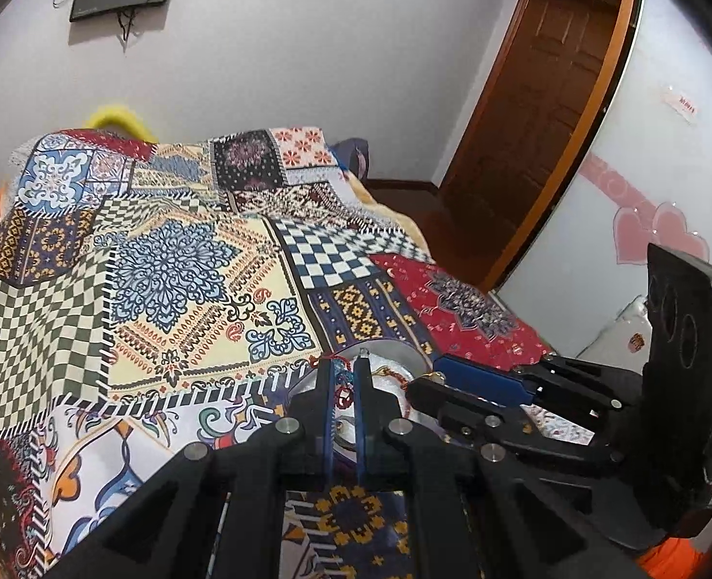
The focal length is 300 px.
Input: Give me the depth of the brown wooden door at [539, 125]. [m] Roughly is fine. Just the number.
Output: 1.3
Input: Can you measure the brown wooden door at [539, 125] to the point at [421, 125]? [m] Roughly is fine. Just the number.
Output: 0.8
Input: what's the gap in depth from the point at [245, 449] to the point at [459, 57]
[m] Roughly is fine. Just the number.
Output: 1.3
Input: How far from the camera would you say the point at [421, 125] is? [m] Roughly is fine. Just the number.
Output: 1.7
